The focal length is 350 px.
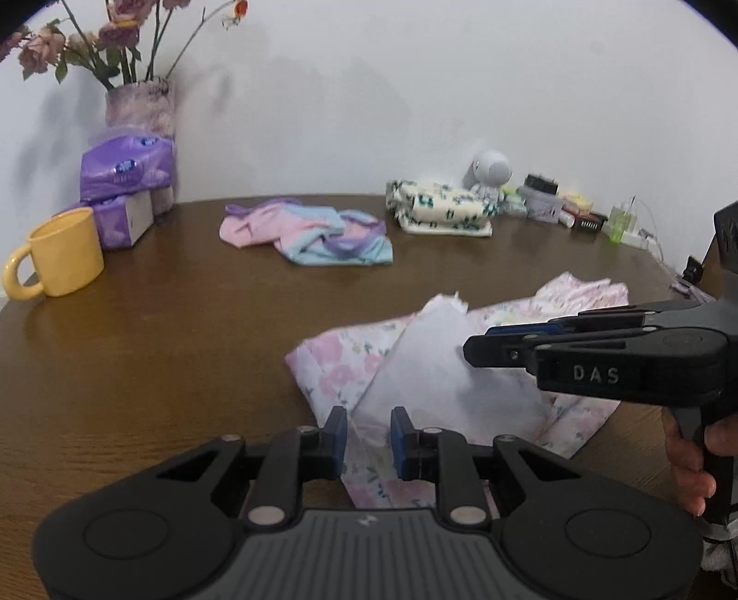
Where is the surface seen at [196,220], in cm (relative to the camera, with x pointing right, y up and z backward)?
(-26.9, 17.9, -46.7)

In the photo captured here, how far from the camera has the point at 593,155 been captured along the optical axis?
0.707 m

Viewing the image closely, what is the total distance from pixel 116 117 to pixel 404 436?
59.9 cm

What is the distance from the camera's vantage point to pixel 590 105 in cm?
61.2

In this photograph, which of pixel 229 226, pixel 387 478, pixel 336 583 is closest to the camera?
pixel 336 583

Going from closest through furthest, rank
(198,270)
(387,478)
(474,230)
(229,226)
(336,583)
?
(336,583) < (387,478) < (198,270) < (229,226) < (474,230)

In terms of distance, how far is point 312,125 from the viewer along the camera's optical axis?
558 mm

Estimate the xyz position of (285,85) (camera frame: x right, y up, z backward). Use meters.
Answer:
(-0.154, 0.460, -0.495)

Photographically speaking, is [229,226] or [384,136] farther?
[384,136]

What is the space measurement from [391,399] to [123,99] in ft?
1.895

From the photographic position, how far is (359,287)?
34.0cm

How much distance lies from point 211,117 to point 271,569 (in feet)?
2.254

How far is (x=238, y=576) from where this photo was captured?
0.138 feet

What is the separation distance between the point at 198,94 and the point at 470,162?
583 mm

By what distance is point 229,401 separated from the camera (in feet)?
0.678

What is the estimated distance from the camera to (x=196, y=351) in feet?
0.788

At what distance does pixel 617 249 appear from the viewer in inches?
25.52

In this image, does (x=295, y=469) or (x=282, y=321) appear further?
(x=282, y=321)

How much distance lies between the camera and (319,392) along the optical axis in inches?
7.55

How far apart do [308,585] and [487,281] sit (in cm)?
39.0

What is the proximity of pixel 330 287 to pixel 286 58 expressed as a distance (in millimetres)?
489

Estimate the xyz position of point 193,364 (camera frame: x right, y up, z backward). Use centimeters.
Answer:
(-12.9, -2.2, -22.9)

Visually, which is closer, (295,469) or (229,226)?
(295,469)
